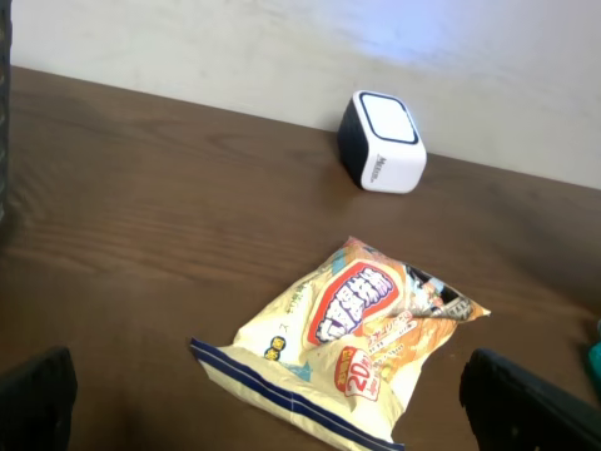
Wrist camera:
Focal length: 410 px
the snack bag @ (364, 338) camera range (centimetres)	27.7
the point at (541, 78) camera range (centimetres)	65.1
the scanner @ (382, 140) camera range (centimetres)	49.9
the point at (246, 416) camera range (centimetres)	24.7
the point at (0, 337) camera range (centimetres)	23.0
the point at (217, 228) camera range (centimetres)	37.5
